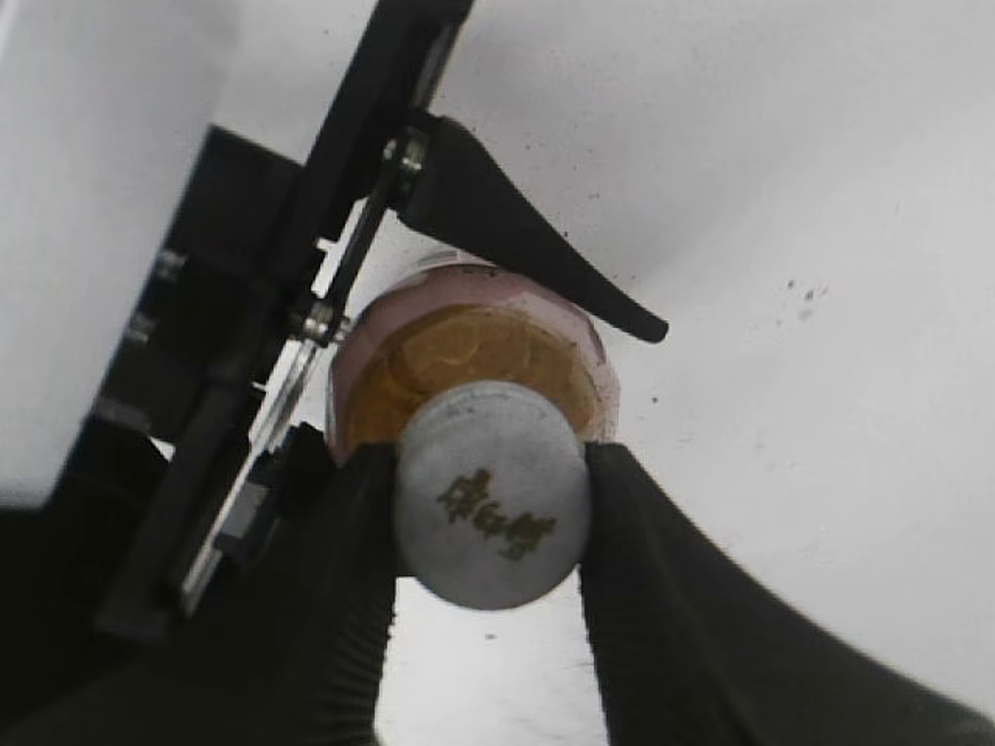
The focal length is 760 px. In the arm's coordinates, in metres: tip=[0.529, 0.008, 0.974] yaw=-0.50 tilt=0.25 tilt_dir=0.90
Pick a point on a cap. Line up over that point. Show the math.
Cap: at (493, 515)
Going straight down, the gripper lands at: (494, 504)
Error right in the picture ≈ -0.001 m
Error up in the picture ≈ 0.004 m
Picture right, in the arm's axes = (cos(yaw), sin(yaw)) = (cos(-0.50), sin(-0.50)) = (0.878, -0.479)
Picture up, in the arm's axes = (-sin(yaw), cos(yaw)) = (0.479, 0.878)
Move = error right · picture right + error up · picture up = -0.001 · (0.878, -0.479) + 0.004 · (0.479, 0.878) = (0.001, 0.004) m
Target = tip + move = (0.529, 0.008) + (0.001, 0.004) = (0.530, 0.012) m
Length of the move = √(0.001² + 0.004²) = 0.004 m
Lined up before moving (within 0.02 m)? 0.004 < 0.02, so yes
